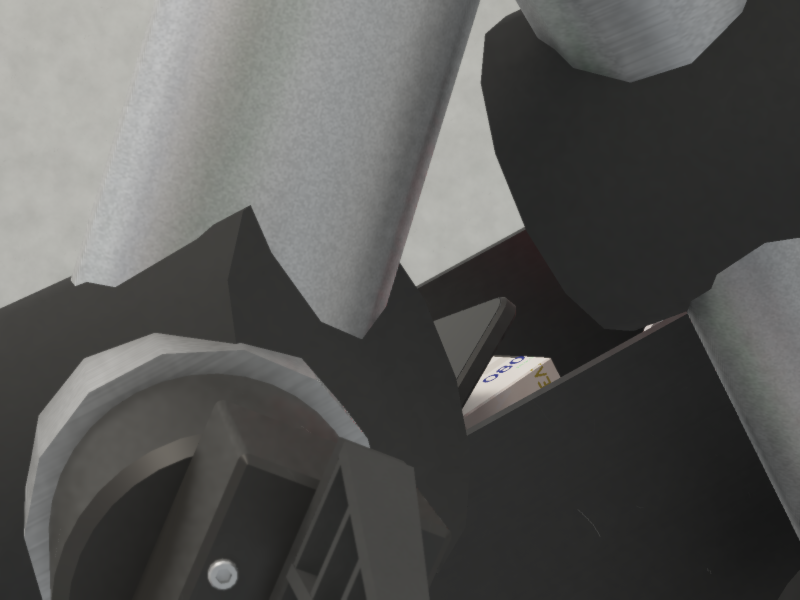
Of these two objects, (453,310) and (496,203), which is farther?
(496,203)

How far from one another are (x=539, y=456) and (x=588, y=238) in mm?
147

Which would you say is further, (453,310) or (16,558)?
(453,310)

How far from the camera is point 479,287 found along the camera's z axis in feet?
2.84

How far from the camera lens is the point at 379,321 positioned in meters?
0.45

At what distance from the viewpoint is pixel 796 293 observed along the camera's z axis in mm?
486

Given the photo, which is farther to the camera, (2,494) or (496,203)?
(496,203)

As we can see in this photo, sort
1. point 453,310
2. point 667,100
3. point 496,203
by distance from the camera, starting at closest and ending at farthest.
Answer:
point 667,100, point 453,310, point 496,203

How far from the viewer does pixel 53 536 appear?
1.154 feet

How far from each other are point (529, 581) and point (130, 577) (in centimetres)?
31.3

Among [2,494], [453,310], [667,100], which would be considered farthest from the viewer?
[453,310]

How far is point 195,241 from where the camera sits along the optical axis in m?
0.41

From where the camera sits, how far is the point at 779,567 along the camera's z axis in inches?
25.08

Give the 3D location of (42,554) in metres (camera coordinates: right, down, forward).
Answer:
(-0.077, 0.055, 0.382)

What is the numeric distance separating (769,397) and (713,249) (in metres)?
0.05

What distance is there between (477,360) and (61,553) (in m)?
0.38

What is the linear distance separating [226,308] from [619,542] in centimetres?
27.4

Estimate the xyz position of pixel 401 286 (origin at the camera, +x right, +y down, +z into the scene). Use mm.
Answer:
(0, -4, 467)

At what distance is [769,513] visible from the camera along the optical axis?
0.63 meters

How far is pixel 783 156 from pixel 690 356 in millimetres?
168

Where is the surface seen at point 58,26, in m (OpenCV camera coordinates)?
(-0.674, -0.540, 3.505)

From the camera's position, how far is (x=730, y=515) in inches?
24.85

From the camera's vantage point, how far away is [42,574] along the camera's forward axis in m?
0.38
